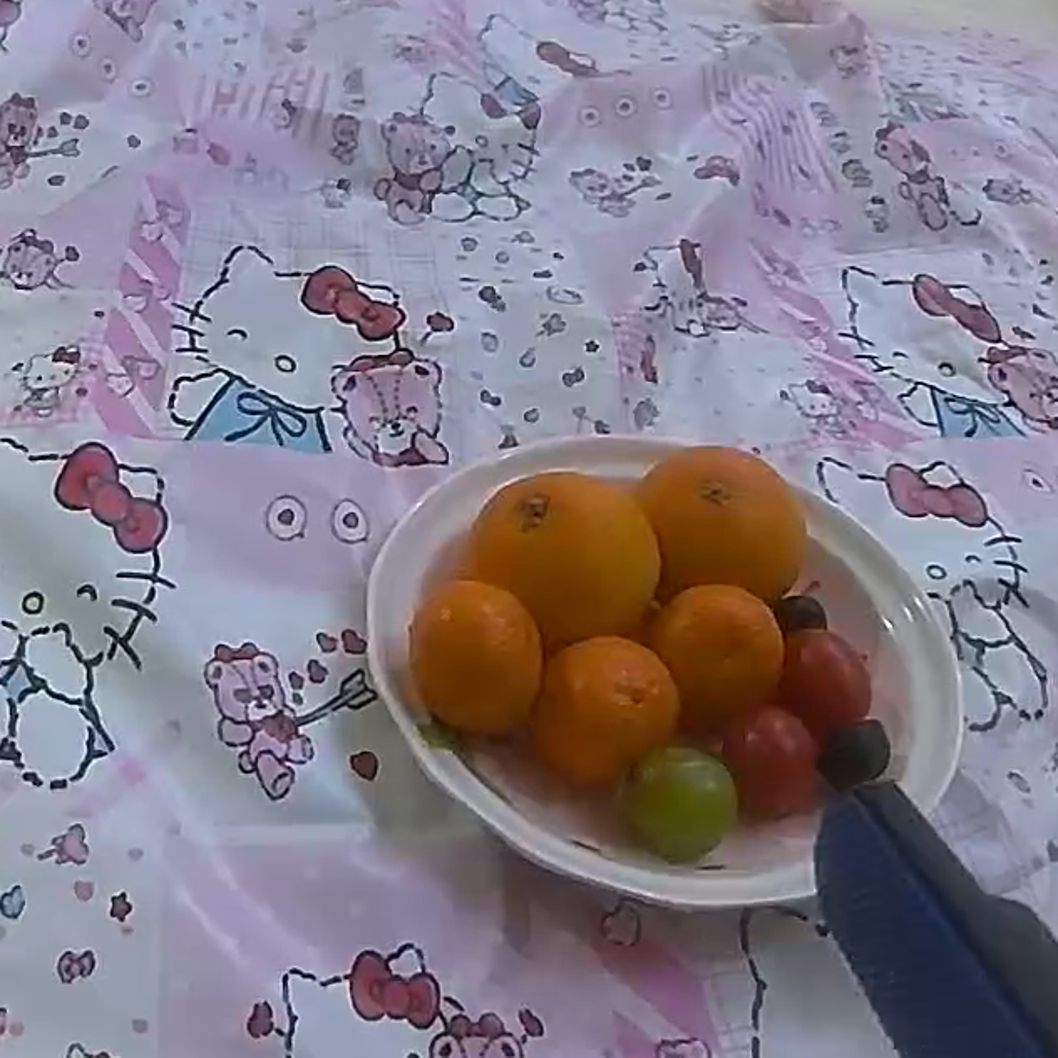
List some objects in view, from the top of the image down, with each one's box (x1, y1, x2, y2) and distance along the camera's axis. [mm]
1. white plate: [368, 437, 963, 911]; 340 mm
2. orange fruit: [638, 447, 807, 603]; 322 mm
3. orange fruit: [465, 472, 661, 648]; 304 mm
4. orange fruit: [410, 579, 542, 737]; 279 mm
5. orange fruit: [648, 584, 783, 732]; 298 mm
6. red tomato: [778, 629, 871, 740]; 298 mm
7. orange fruit: [529, 636, 680, 790]; 277 mm
8. red tomato: [718, 705, 822, 820]; 281 mm
9. dark purple grape: [819, 720, 891, 792]; 280 mm
10. green fruit: [623, 747, 738, 864]; 266 mm

